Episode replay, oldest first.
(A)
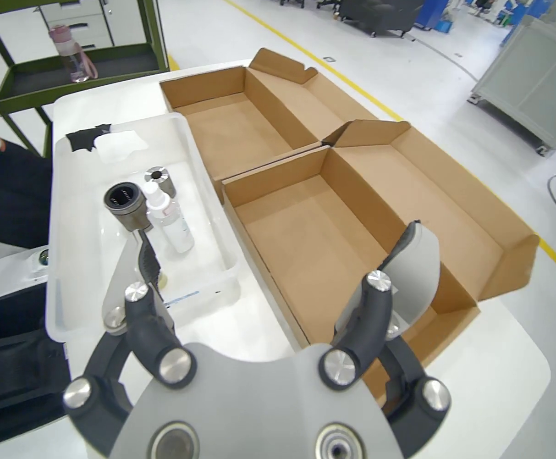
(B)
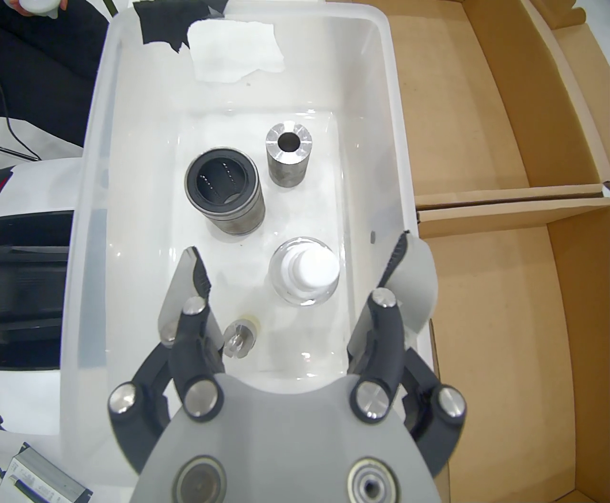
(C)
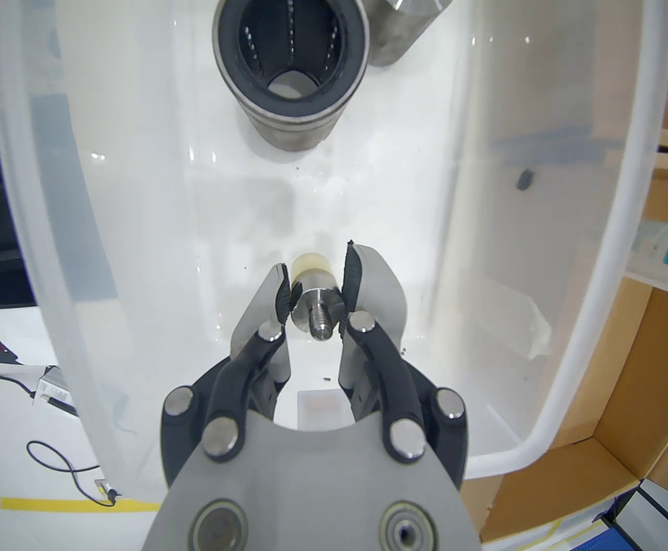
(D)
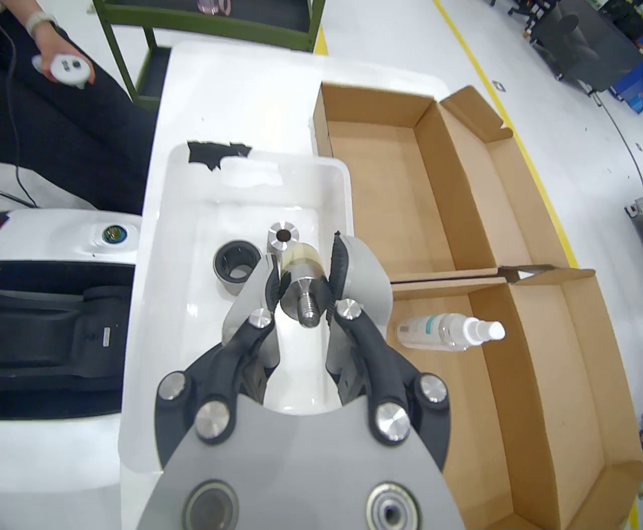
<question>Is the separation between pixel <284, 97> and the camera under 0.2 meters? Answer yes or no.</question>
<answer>no</answer>
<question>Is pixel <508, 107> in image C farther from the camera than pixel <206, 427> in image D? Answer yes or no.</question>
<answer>yes</answer>
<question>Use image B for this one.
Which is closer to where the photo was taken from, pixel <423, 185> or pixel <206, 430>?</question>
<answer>pixel <206, 430></answer>
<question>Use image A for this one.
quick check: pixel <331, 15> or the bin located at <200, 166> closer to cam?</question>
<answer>the bin located at <200, 166></answer>
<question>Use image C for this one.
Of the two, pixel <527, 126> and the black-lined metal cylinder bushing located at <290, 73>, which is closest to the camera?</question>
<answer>pixel <527, 126></answer>
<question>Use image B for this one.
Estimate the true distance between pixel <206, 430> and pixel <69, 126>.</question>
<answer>0.68 meters</answer>
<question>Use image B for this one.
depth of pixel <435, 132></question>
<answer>0.25 meters</answer>
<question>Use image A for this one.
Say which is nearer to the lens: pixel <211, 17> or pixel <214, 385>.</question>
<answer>pixel <214, 385></answer>
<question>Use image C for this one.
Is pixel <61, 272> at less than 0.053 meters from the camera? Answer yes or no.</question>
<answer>no</answer>
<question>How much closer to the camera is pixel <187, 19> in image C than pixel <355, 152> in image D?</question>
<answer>0.29 meters</answer>
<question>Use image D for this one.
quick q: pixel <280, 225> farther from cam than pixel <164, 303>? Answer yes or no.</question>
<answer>yes</answer>
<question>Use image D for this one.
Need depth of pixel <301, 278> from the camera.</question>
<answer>0.11 meters</answer>
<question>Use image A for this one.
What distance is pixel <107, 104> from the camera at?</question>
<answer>0.48 meters</answer>
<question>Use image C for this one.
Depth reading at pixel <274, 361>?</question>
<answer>0.09 meters</answer>
